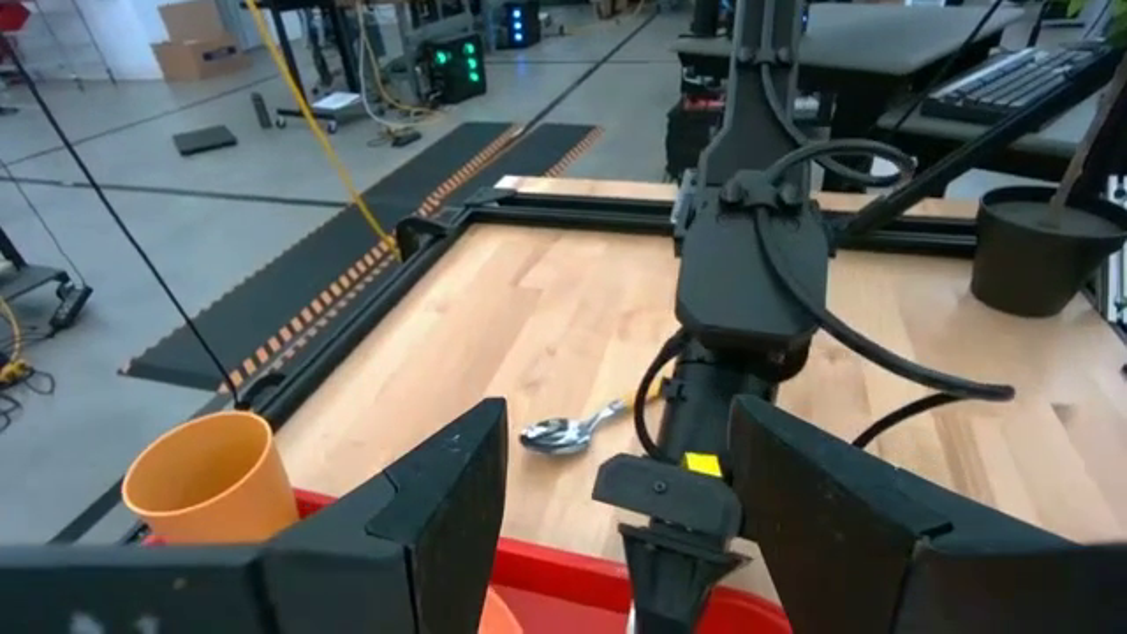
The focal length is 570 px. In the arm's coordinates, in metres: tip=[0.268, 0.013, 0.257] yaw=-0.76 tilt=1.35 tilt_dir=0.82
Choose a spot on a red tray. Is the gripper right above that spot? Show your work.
Red tray: pixel (560, 589)
Spot straight below the gripper: below the picture
Offset right in the picture: about -0.027 m
Offset up in the picture: about 0.133 m
Picture right, in the arm's axes = (cos(yaw), sin(yaw)) = (cos(-0.76), sin(-0.76)) = (0.725, -0.689)
Picture up, in the arm's axes = (-sin(yaw), cos(yaw)) = (0.689, 0.725)
Move = offset right * picture right + offset up * picture up = -0.027 * (0.725, -0.689) + 0.133 * (0.689, 0.725) = (0.072, 0.115) m
New position = tip + move = (0.268, 0.013) + (0.072, 0.115) = (0.340, 0.128) m
Distance to move = sqrt(0.072^2 + 0.115^2) = 0.136 m
Lined up (within 0.02 m)? 0.136 >= 0.02, so no
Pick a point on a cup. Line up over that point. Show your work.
Cup: pixel (220, 504)
Spot straight below the gripper: below the picture
Offset right in the picture: about -0.210 m
Offset up in the picture: about 0.125 m
Picture right, in the arm's axes = (cos(yaw), sin(yaw)) = (cos(-0.76), sin(-0.76)) = (0.725, -0.689)
Picture up, in the arm's axes = (-sin(yaw), cos(yaw)) = (0.689, 0.725)
Move = offset right * picture right + offset up * picture up = -0.210 * (0.725, -0.689) + 0.125 * (0.689, 0.725) = (-0.066, 0.235) m
New position = tip + move = (0.268, 0.013) + (-0.066, 0.235) = (0.202, 0.248) m
Distance to move = sqrt((-0.066)^2 + 0.235^2) = 0.244 m
Lined up before the move (within 0.02 m)? 0.244 >= 0.02, so no
